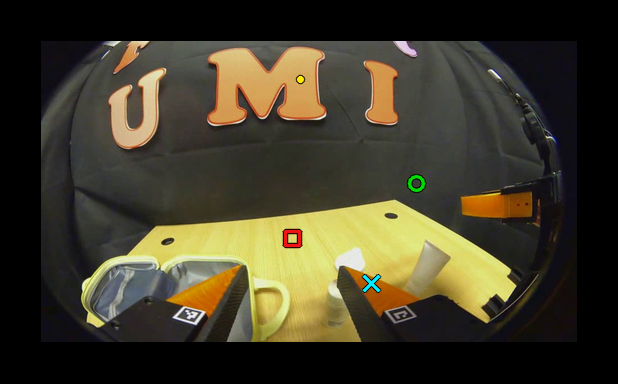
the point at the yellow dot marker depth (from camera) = 46 cm
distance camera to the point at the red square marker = 57 cm
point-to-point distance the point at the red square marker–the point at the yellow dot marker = 58 cm
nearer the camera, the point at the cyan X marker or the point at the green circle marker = The point at the cyan X marker
